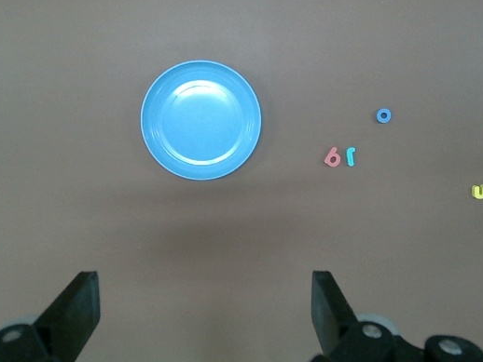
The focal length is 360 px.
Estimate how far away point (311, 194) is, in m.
0.637
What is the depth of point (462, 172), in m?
0.639
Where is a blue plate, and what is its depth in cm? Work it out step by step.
Pixel: (200, 121)
Edges: (140, 120), (261, 120)
Size in the image = 261 − 140 = 121 px
Actual size ≈ 19.9 cm
Distance from the camera = focal length × actual size ÷ size in the image = 360 × 19.9 ÷ 121 = 59.2 cm
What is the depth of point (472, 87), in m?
0.623
